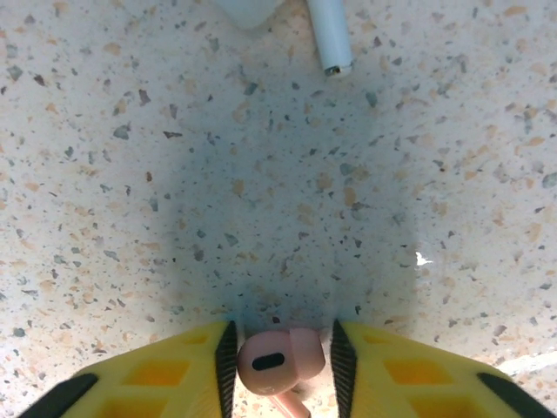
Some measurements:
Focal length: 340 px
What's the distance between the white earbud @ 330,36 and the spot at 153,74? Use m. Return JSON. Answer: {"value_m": 0.039}
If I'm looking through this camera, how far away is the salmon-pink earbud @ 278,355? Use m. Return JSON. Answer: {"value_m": 0.082}
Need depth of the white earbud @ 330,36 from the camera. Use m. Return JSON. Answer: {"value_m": 0.065}
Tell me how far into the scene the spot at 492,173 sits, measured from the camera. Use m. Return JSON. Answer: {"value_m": 0.076}
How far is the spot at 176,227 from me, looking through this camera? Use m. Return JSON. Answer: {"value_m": 0.085}
